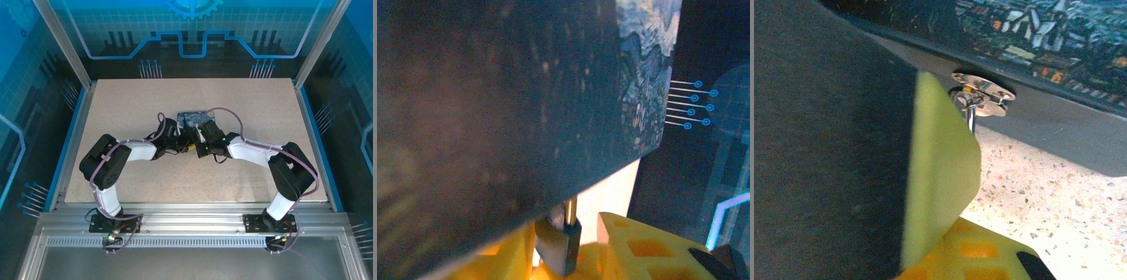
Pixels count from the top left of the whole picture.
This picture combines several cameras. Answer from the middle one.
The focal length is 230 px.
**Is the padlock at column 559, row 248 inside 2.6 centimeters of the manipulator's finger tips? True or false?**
True

